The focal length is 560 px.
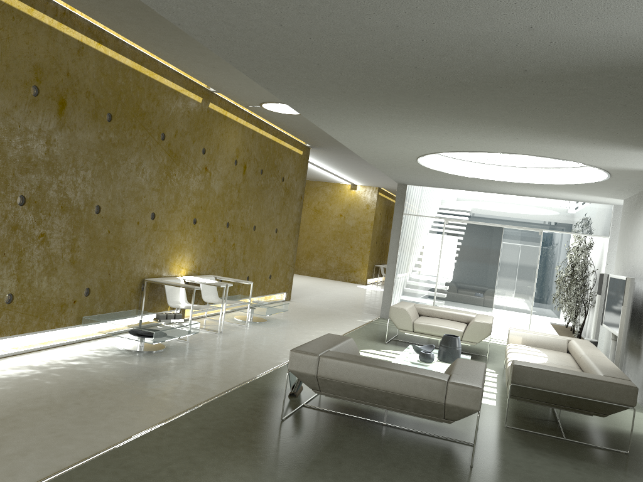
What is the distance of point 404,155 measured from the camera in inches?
297

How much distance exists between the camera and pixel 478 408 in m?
3.93

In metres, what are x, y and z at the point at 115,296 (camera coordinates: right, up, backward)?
(-2.39, -0.64, -6.46)

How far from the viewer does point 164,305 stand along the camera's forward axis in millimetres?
7442

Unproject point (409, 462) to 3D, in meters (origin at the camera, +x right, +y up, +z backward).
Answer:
(0.62, -1.55, -3.90)

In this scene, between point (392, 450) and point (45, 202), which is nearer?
point (392, 450)

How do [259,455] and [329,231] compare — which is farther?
[329,231]

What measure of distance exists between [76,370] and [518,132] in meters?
4.63

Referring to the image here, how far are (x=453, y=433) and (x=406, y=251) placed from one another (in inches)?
257

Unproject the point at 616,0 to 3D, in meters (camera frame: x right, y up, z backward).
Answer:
(1.31, 1.07, -2.47)

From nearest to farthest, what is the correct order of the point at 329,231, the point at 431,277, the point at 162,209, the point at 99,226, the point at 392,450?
the point at 392,450 → the point at 99,226 → the point at 162,209 → the point at 431,277 → the point at 329,231

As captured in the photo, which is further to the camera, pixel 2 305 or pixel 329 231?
pixel 329 231

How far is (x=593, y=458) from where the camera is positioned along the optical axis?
4.47 meters

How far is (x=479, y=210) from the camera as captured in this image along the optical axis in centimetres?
1059

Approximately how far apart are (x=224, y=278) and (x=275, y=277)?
2.69 metres

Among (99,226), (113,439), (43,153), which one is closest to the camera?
(113,439)

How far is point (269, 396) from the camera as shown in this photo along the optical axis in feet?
16.4

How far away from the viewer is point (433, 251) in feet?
35.6

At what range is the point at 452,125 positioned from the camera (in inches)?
210

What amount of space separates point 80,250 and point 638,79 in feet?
17.1

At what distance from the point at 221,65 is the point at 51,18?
75.1 inches

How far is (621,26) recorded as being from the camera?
271 cm

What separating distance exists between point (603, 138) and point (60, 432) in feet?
16.4
